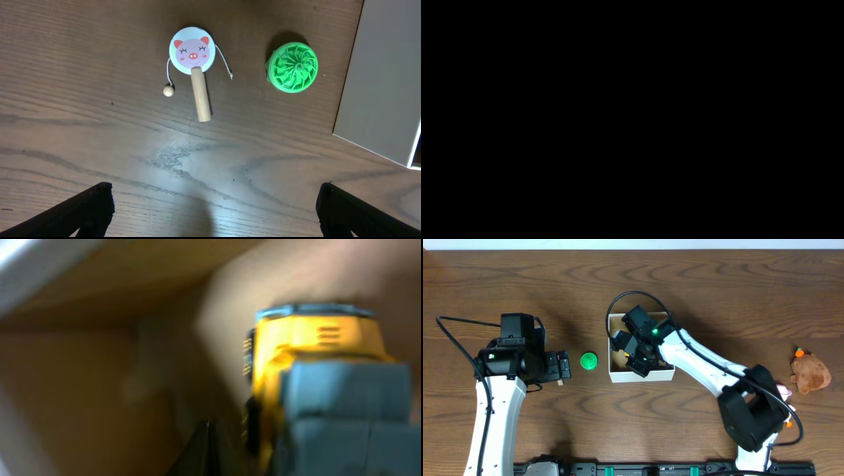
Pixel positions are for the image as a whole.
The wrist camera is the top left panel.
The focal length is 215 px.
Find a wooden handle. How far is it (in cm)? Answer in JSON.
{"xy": [201, 95], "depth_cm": 23.4}
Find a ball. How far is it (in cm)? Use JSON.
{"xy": [292, 66], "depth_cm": 21.6}
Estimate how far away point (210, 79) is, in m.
0.245
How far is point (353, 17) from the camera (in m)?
0.236
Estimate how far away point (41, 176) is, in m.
0.262
